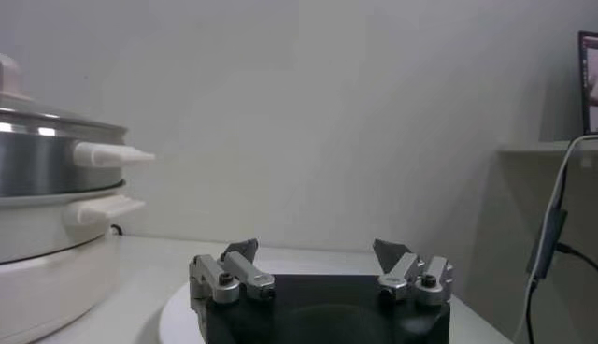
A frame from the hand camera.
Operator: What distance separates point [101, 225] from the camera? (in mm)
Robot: 360
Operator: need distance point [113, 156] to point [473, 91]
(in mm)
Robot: 707
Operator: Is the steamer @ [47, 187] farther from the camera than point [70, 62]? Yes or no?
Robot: no
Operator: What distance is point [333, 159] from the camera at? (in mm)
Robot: 675
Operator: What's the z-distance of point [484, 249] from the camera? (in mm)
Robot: 723
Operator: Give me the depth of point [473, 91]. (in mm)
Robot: 683
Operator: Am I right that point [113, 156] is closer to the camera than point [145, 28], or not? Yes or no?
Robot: yes
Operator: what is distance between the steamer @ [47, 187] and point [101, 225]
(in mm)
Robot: 94
